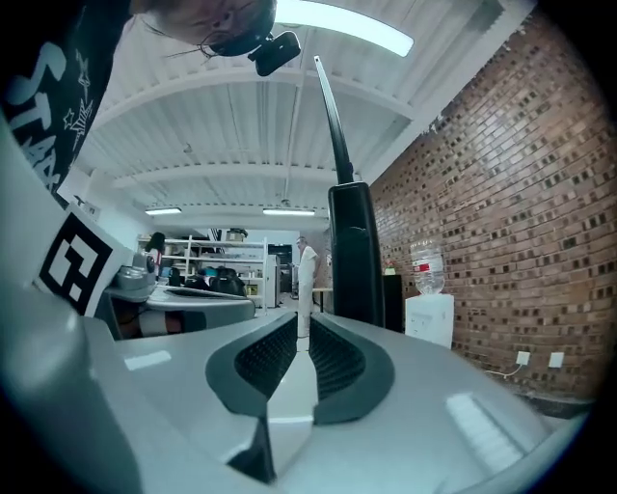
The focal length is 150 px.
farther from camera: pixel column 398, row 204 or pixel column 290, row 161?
Pixel column 290, row 161 is farther.

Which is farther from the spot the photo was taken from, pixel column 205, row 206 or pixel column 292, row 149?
My answer is pixel column 205, row 206.

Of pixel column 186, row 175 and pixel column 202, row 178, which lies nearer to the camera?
Pixel column 186, row 175, it seems.

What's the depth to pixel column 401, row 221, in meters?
Pixel column 401, row 221 sits about 1.31 meters away.

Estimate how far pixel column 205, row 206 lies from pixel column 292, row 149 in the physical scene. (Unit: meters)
Approximately 2.27 meters.

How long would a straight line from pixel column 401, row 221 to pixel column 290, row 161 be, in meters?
Estimated: 1.46 meters.

